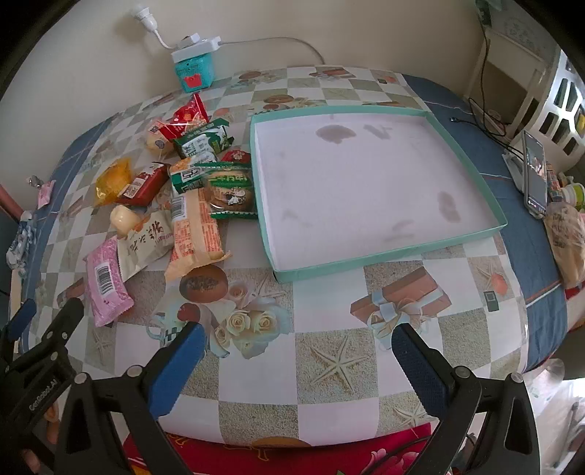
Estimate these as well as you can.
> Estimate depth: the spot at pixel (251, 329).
About 18.5 cm.
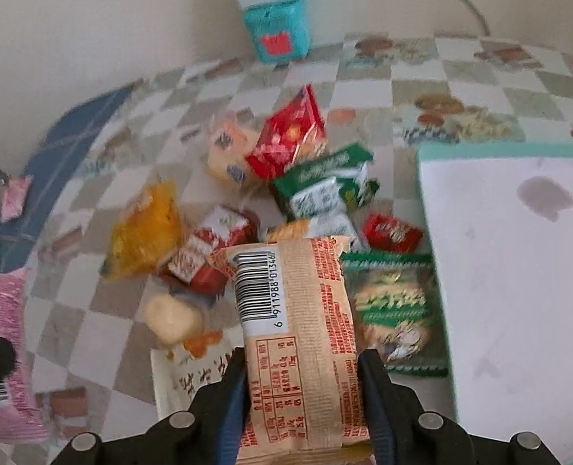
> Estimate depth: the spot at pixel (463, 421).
About 15.0 cm.
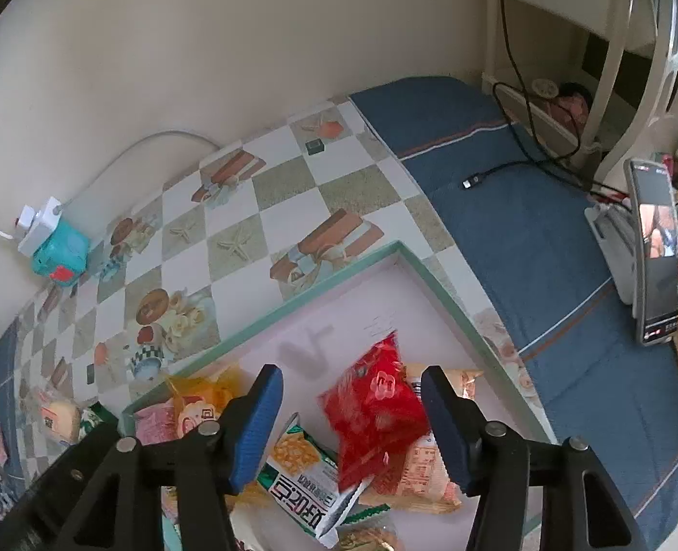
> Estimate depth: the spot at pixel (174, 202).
About 34.7 cm.
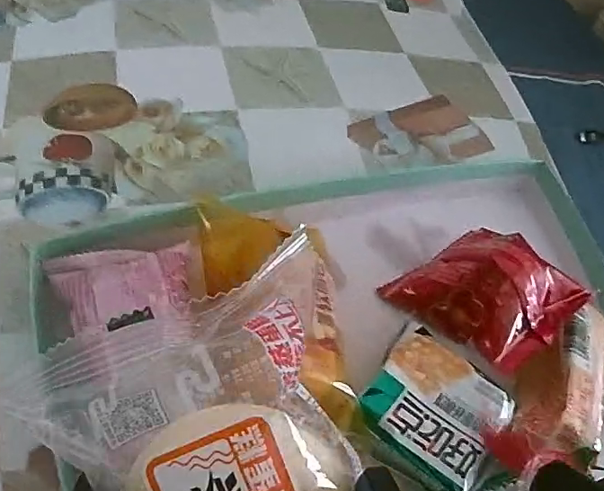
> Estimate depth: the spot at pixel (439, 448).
About 20.3 cm.
